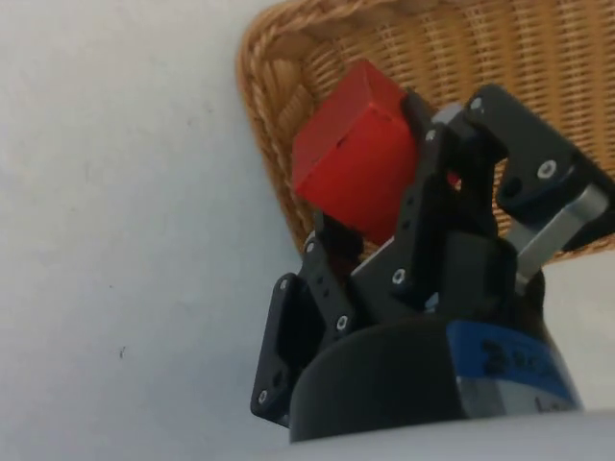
Looking at this photo, what's the depth of pixel 88,261 in millimeters?
449 millimeters
Any idea how far the wicker basket at 480,49 is from pixel 98,298 in millimeters?
335 millimeters
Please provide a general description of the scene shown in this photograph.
A black robotic gripper holds a red cube over the edge of a tan wicker basket. The basket rests on a plain, pale surface. Part of the gripper's body, including a blue and white label, is visible near the bottom of the image.
depth from camera for the wicker basket at 480,49
In millimeters, please.
345 millimeters
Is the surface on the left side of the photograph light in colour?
Yes, the surface on the left side is light in colour.
Let me know the depth of pixel 106,374. In millimeters, please.
517 millimeters
